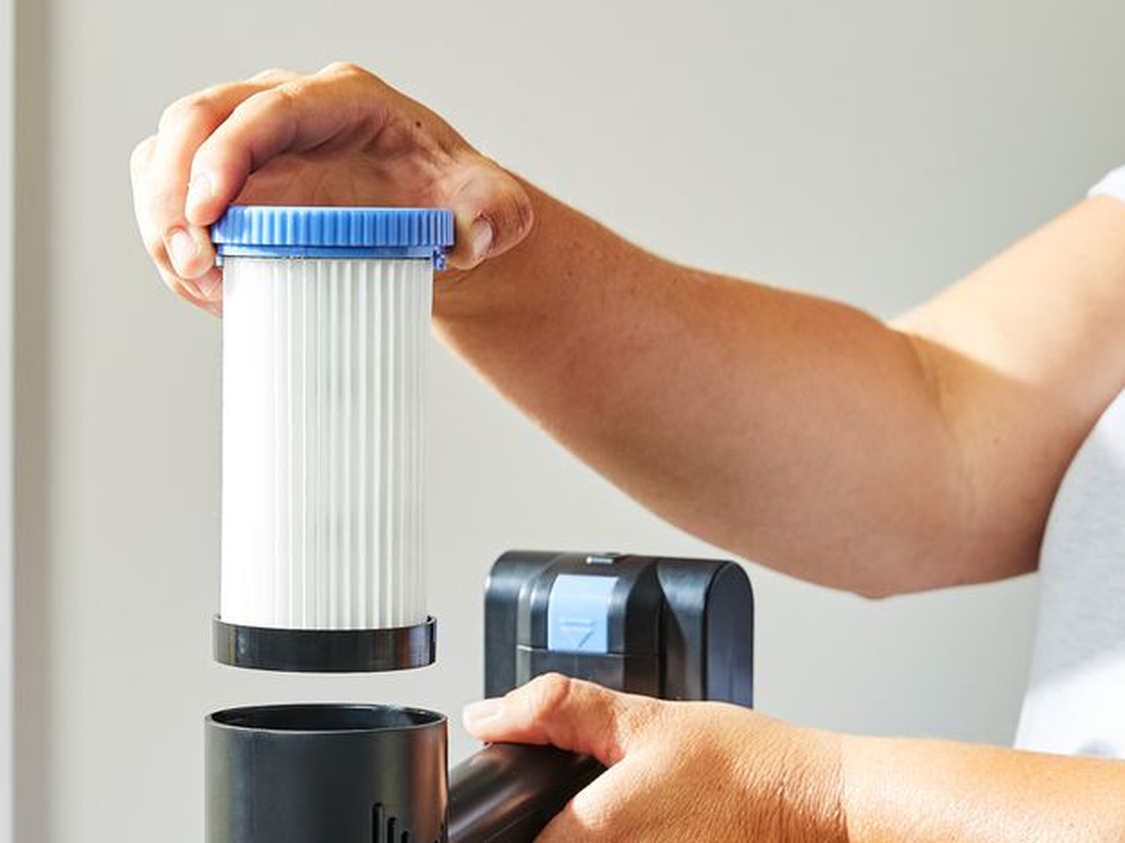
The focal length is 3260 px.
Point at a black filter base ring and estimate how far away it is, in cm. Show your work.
Position in the image: (324, 647)
Endpoints: (211, 647), (432, 649)
Size in pixels = √((432 − 211)² + (649 − 647)²) = 221 px
Real size ≈ 5.9 cm
Distance from the camera = focal length × real size / size in pixels = 3260 × 5.9 / 221 = 87.0 cm
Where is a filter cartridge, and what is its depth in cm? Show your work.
Position in the image: (327, 434)
Endpoints: (322, 671), (333, 207)
Size in pixels = √((333 − 322)² + (671 − 207)²) = 464 px
Real size ≈ 12.3 cm
Distance from the camera = focal length × real size / size in pixels = 3260 × 12.3 / 464 = 86.4 cm
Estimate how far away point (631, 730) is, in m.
0.966
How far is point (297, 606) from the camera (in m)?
0.864
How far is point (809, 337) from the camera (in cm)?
122.2
